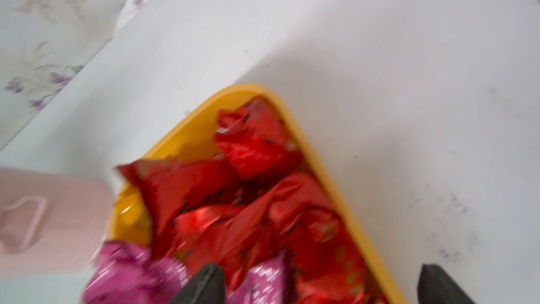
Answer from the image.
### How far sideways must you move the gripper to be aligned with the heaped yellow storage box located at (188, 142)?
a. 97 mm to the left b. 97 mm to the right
a.

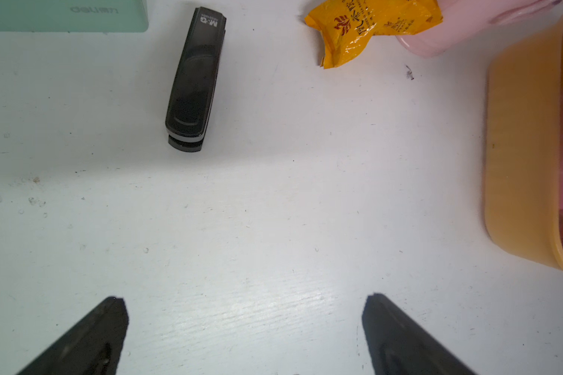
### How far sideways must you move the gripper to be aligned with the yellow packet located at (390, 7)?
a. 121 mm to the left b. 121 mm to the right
b.

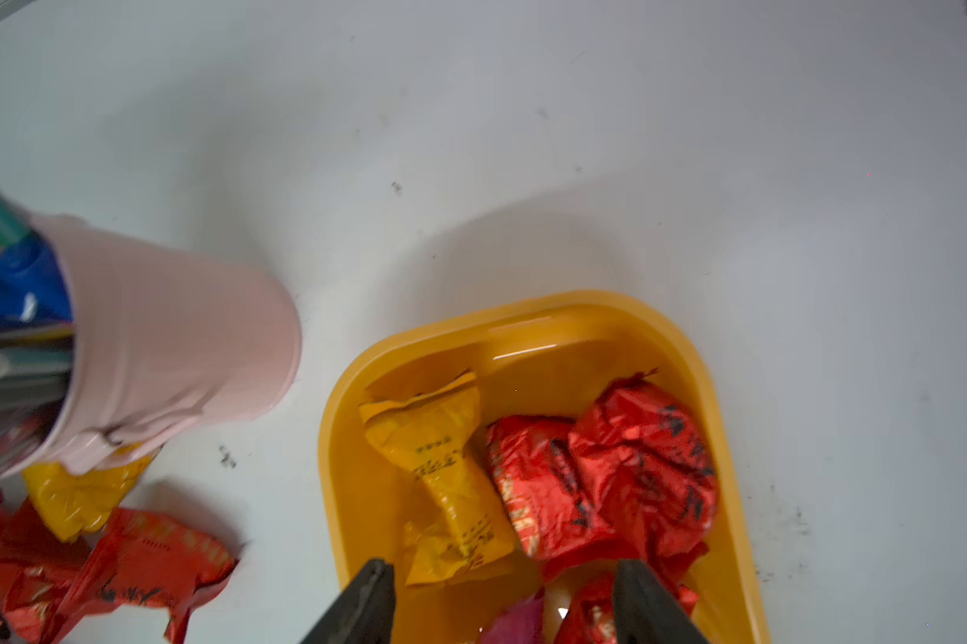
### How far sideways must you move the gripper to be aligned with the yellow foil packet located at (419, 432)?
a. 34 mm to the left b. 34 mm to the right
a.

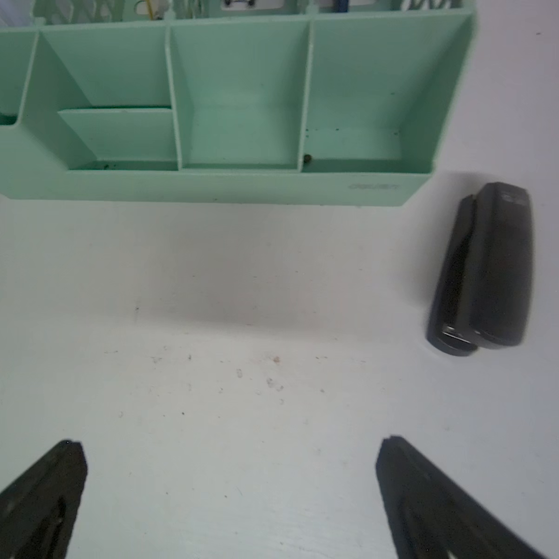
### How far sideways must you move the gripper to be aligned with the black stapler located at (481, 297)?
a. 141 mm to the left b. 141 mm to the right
b.

